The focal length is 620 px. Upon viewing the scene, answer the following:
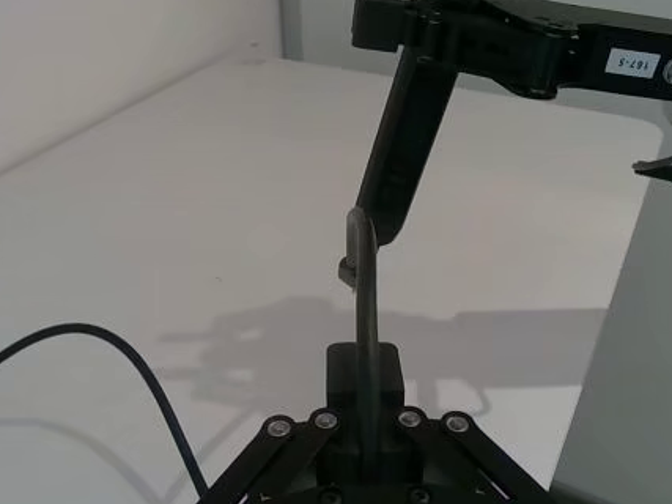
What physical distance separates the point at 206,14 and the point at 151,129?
228 mm

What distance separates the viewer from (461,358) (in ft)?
1.28

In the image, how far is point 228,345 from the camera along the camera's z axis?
0.41 meters

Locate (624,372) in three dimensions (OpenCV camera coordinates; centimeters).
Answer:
(45.8, 19.2, 96.7)

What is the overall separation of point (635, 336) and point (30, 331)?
2.769ft

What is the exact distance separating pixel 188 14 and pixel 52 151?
0.28 metres

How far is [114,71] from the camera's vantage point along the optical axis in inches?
27.73

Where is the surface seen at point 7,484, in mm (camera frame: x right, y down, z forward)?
(-167, 118, 306)

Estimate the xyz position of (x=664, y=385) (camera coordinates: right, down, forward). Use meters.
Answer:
(0.510, 0.206, 0.939)

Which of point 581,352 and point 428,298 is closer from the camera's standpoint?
point 581,352

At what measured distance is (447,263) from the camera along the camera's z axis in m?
0.48

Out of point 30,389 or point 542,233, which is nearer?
point 30,389

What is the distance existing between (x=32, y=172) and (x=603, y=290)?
1.681 feet

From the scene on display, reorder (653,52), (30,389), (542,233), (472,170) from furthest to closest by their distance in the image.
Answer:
(472,170) > (542,233) > (30,389) > (653,52)

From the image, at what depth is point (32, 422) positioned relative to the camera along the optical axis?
340mm

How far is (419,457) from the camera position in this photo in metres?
0.14

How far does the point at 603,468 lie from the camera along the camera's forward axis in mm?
1073

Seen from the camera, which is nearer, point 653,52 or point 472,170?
point 653,52

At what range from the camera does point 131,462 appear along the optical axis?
32.4 cm

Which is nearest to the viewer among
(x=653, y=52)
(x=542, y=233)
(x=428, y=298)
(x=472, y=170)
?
(x=653, y=52)

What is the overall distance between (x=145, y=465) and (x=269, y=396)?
0.271 feet

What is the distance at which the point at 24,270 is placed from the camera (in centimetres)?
46.0

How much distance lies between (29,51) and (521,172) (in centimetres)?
48.3
